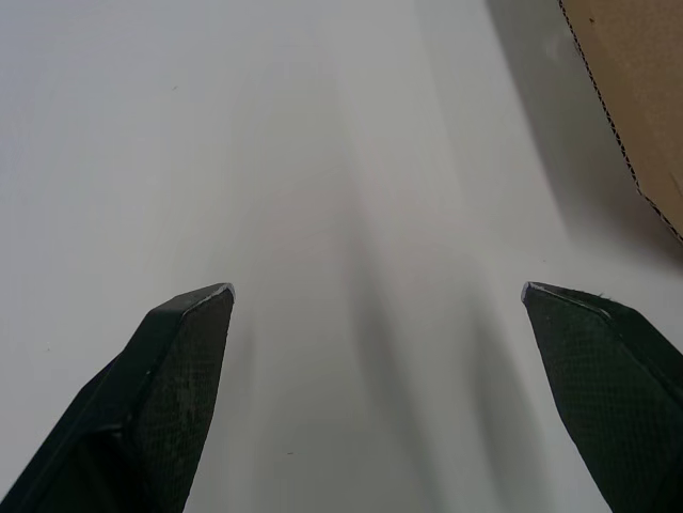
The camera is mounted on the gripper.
point column 299, row 248 depth from viewpoint = 14.7 cm
point column 412, row 172 observed depth = 15.5 cm
point column 475, row 486 vs point column 411, row 166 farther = point column 411, row 166
nearer item, point column 613, row 415 vs point column 353, row 444 = point column 613, row 415
camera depth of point column 379, row 315 = 13.5 cm
3D distance between point column 299, row 248 and point column 379, row 315 = 3.6 cm
direct distance point column 613, row 415–point column 412, row 172 = 10.5 cm
